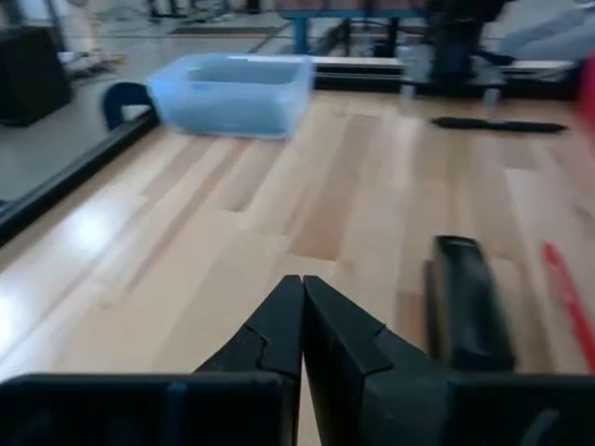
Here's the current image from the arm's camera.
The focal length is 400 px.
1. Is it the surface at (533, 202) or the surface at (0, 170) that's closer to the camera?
the surface at (533, 202)
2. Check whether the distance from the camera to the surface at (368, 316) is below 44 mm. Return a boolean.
false
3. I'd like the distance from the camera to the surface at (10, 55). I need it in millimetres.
2575 mm
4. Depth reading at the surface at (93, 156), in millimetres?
429 mm
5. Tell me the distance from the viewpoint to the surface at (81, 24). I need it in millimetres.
3641 mm
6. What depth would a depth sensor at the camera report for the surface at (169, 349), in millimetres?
242 mm
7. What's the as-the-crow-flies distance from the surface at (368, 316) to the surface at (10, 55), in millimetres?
3375 mm
